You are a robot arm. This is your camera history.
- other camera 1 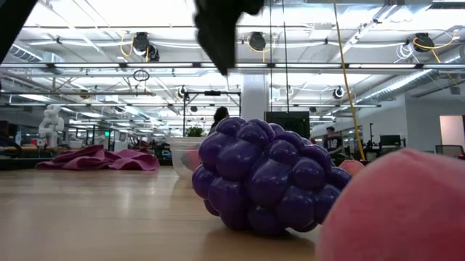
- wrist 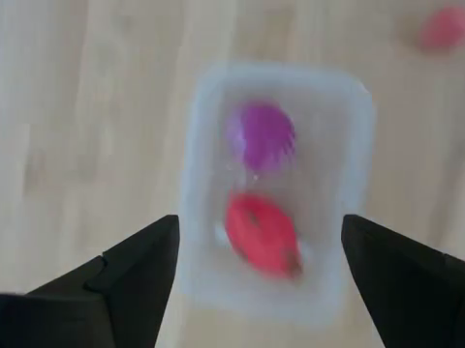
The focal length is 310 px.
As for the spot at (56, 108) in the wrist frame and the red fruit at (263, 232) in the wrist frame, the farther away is the spot at (56, 108) in the wrist frame.
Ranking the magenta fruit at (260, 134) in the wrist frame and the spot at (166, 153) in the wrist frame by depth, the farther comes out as the spot at (166, 153) in the wrist frame.
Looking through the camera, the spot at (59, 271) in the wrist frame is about 0.313 m away.
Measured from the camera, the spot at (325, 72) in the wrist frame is 0.251 m away.
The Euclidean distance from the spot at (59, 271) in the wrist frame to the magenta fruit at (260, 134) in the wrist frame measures 0.248 m.
